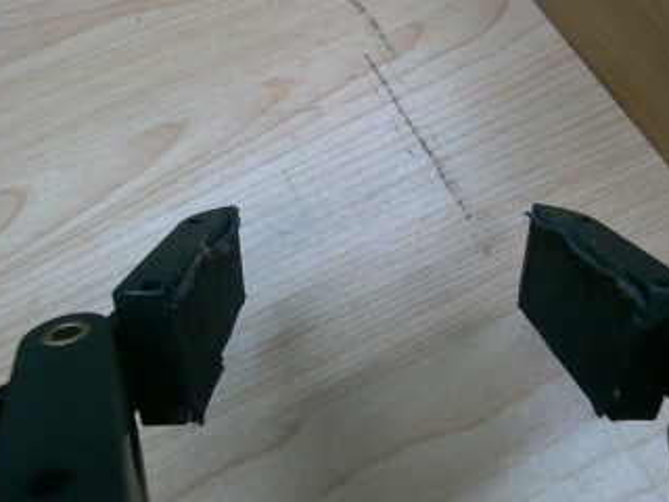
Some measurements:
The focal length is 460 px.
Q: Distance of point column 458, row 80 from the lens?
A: 13.9 cm
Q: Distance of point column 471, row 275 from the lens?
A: 11.9 cm
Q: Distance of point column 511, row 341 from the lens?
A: 11.2 cm
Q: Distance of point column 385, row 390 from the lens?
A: 11.0 cm
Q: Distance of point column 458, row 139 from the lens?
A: 13.2 cm
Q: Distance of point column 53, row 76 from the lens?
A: 14.9 cm
